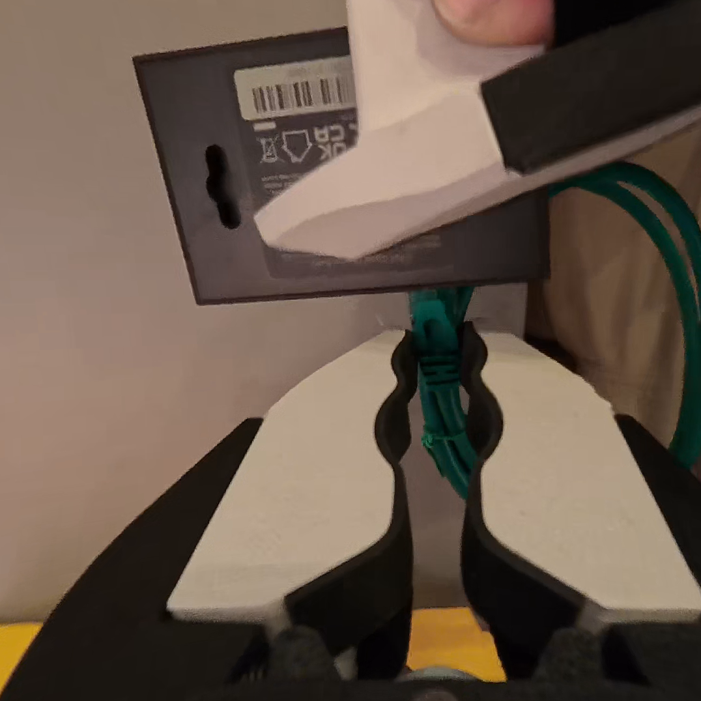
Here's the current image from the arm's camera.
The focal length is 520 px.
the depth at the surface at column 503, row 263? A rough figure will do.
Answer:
11cm.
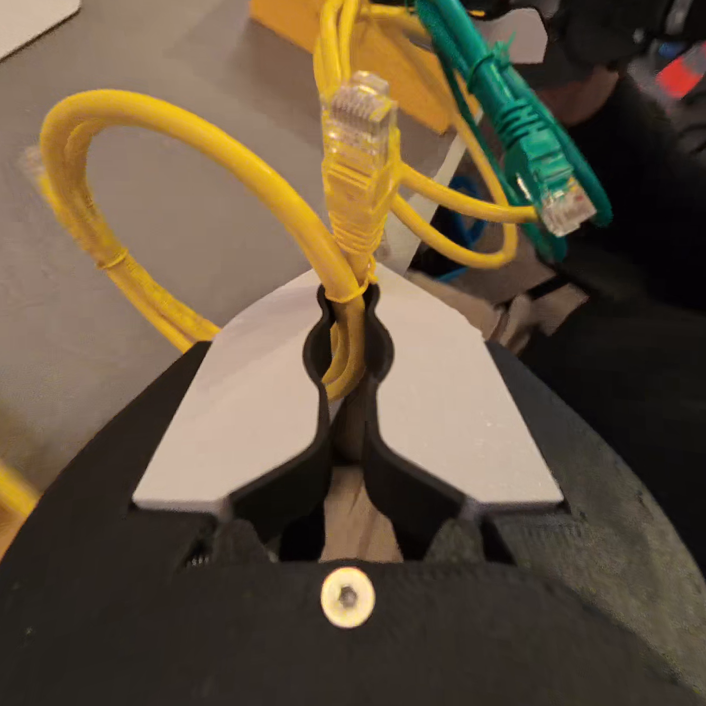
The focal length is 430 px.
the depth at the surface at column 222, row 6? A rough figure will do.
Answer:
44cm.
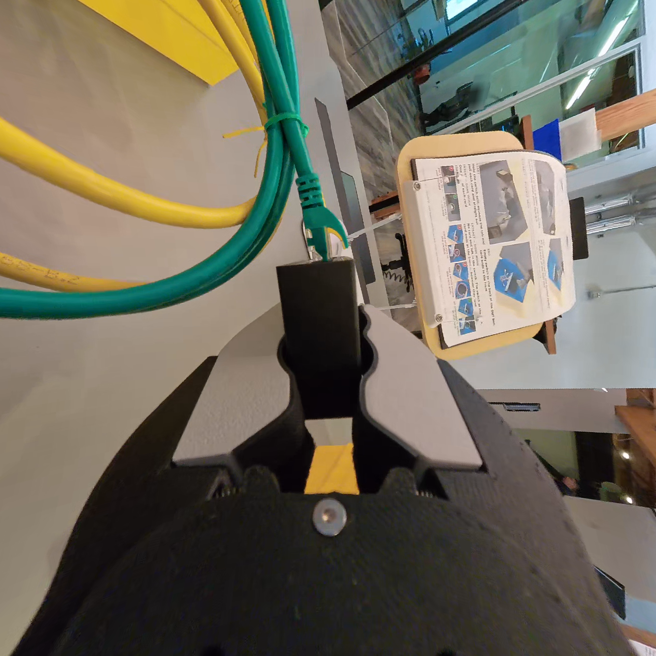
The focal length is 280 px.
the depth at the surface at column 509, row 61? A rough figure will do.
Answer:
409cm.
